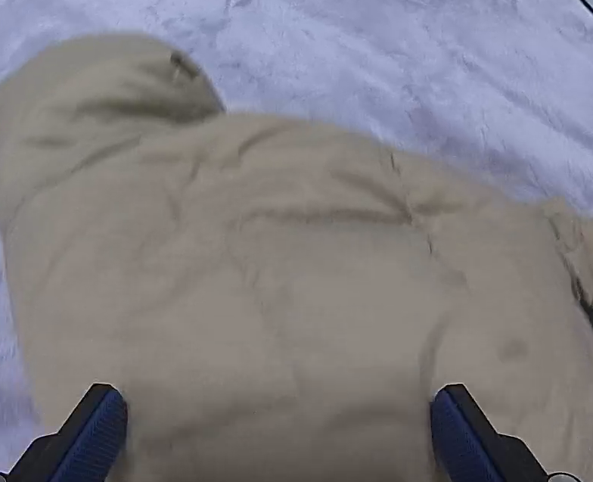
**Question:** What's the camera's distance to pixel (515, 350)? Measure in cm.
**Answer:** Around 13.4 cm

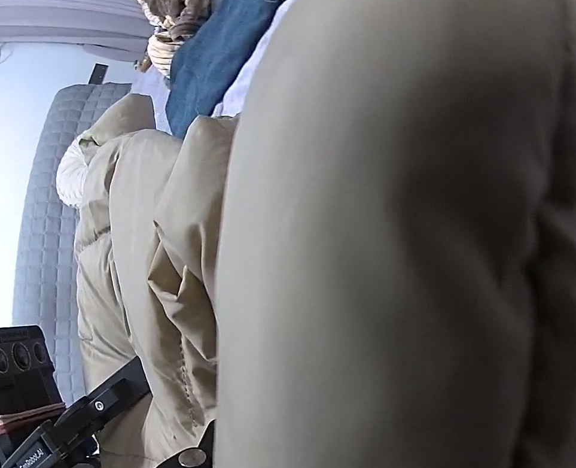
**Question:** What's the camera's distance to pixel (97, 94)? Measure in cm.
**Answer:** Around 162.5 cm

